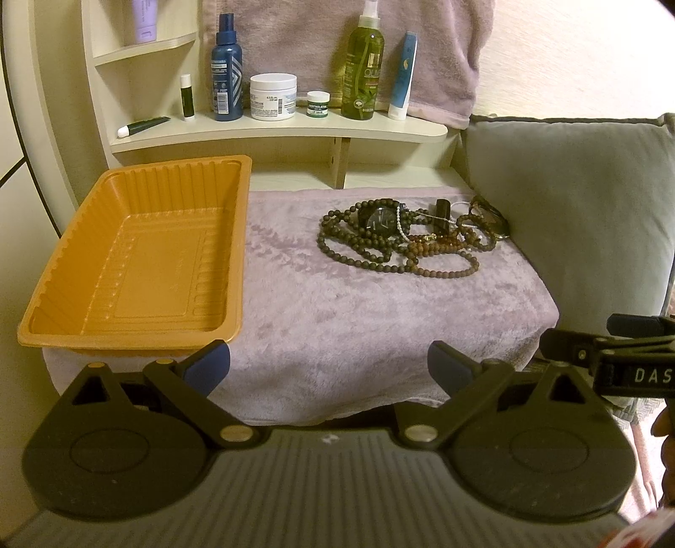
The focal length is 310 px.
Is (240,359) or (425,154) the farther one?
(425,154)

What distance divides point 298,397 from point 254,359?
6.8 cm

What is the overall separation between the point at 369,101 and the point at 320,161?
0.15 metres

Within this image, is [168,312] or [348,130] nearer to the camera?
[168,312]

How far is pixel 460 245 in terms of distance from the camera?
0.38m

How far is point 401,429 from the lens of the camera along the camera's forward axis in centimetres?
5.9

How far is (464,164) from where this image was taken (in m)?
0.52

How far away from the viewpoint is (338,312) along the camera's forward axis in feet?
0.99

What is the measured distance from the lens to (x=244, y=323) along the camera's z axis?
283 mm

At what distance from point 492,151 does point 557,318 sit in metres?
0.27

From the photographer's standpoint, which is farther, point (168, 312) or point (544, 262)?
point (544, 262)

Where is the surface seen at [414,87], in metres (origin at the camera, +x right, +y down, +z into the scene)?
(0.130, -0.282, 0.417)

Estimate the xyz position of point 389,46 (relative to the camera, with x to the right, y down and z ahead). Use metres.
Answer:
(0.084, -0.322, 0.365)

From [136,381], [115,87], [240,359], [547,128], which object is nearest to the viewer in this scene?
[136,381]

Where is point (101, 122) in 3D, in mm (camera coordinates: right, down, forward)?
(-304, -194, 299)

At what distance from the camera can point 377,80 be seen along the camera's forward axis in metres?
0.38

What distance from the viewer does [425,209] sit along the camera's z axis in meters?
0.42

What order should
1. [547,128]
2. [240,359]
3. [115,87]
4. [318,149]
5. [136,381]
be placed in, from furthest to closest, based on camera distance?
[318,149] > [547,128] > [115,87] > [240,359] > [136,381]

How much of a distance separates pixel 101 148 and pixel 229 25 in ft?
1.01

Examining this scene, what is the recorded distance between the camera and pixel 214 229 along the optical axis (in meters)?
0.37

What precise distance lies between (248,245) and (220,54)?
25.0 centimetres

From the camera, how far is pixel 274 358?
268 mm

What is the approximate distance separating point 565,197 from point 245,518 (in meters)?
0.44
